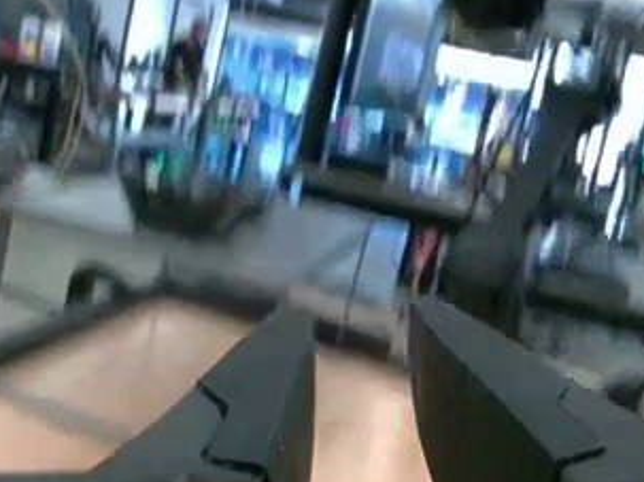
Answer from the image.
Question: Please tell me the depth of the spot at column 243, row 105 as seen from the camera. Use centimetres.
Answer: 411.7 centimetres

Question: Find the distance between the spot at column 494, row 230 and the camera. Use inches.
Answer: 30.3 inches

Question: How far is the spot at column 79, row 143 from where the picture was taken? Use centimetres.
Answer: 427.4 centimetres

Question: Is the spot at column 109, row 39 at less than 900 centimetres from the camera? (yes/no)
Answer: yes

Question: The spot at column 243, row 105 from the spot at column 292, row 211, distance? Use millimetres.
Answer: 3530 millimetres

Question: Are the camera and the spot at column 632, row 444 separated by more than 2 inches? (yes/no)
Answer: yes

